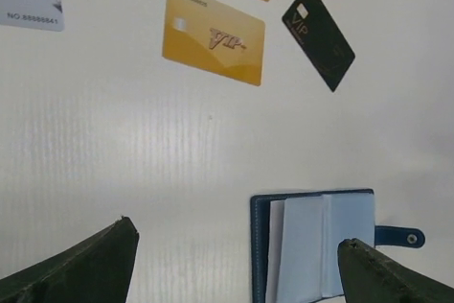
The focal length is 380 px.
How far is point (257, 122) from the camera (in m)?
0.304
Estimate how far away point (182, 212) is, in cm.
26.7
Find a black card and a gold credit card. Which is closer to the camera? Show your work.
Black card: pixel (307, 19), depth ≈ 33.3 cm
Gold credit card: pixel (212, 36), depth ≈ 27.6 cm
Compare the depths: 27.6 < 33.3
Closer: gold credit card
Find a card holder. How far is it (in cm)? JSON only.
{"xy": [346, 211], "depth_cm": 35.8}
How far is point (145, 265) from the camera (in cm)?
25.2
